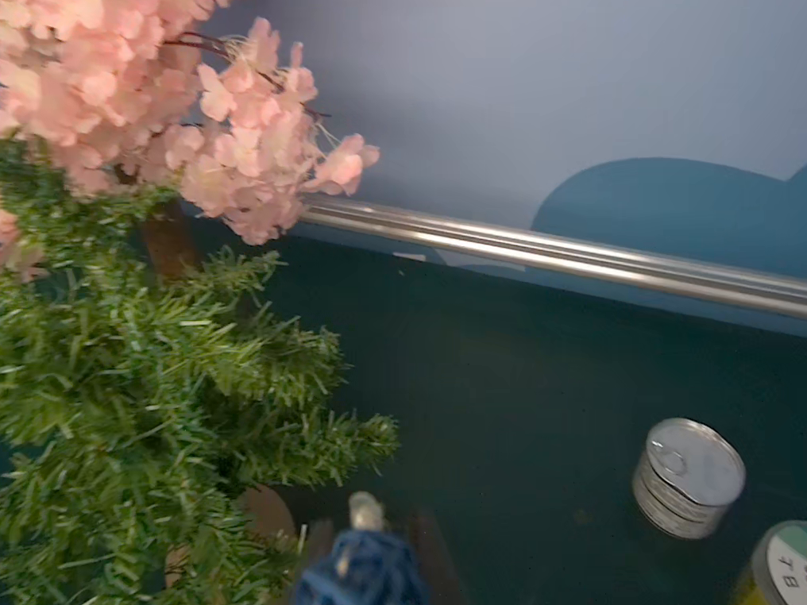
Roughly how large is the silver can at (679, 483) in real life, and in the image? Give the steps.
Physical size ≈ 9.5 cm
Edge pixels: (652, 522), (716, 432)
Apparent size = √((716 − 652)² + (522 − 432)²) = 110 px
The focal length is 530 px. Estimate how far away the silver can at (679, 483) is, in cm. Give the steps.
Depth = focal length × physical size / apparent size = 530 × 9.5 / 110 = 45.8 cm
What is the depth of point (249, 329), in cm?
27.7
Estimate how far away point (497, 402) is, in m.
0.603
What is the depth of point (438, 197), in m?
0.712
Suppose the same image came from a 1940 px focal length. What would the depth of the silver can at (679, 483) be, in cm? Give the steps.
Depth = focal length × physical size / apparent size = 1940 × 9.5 / 110 = 167.5 cm
